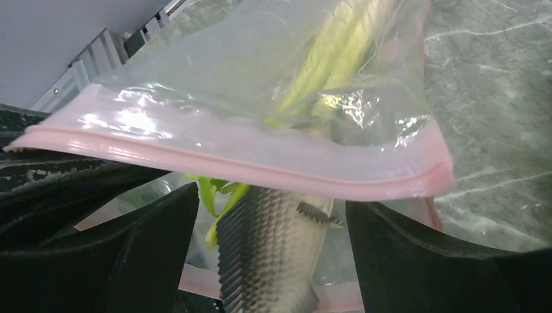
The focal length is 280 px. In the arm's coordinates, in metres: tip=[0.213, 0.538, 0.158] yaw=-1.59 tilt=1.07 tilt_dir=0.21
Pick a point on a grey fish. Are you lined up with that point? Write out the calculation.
Grey fish: at (273, 227)
Spot straight below the gripper: (270, 190)
Offset right in the picture ≈ -0.004 m
Offset up in the picture ≈ -0.020 m
Picture right, in the arm's axes = (cos(yaw), sin(yaw)) = (cos(-1.59), sin(-1.59)) = (-0.019, -1.000)
Picture up, in the arm's axes = (-sin(yaw), cos(yaw)) = (1.000, -0.019)
Move = offset right × picture right + offset up × picture up = -0.004 × (-0.019, -1.000) + (-0.020) × (1.000, -0.019) = (-0.020, 0.004) m
Target = tip + move = (0.213, 0.538) + (-0.020, 0.004) = (0.193, 0.542) m
Length of the move = √((-0.020)² + 0.004²) = 0.02040 m
Lined up (within 0.02 m)? 0.02040 ≥ 0.02, so no
